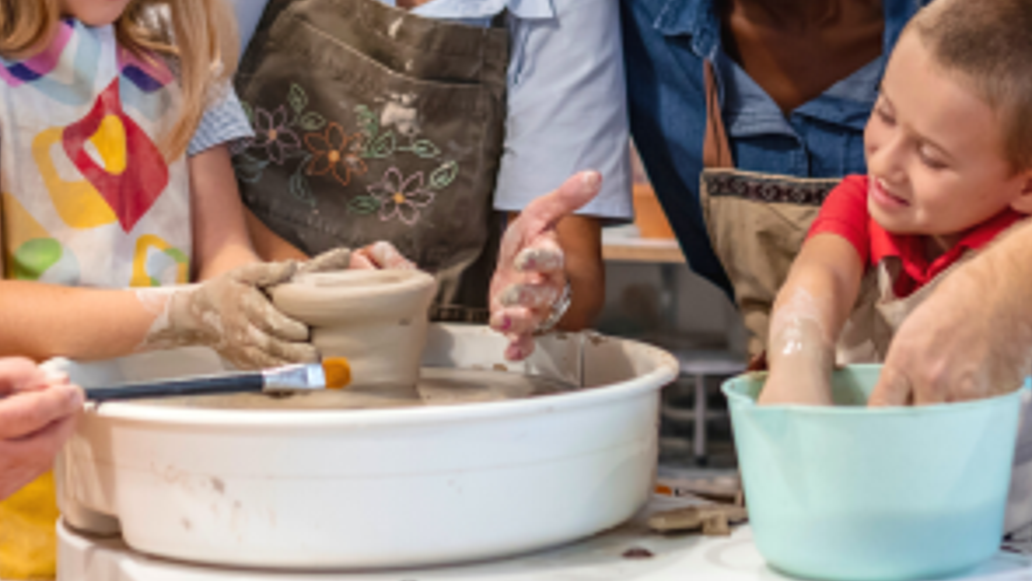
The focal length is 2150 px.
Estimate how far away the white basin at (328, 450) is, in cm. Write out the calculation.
Endpoints: (62, 446), (659, 446)
True span ≈ 38.0 cm
Apparent span = 659 - 62 = 597 px
Depth = focal length × true span / apparent span = 2150 × 38.0 / 597 = 136.9 cm
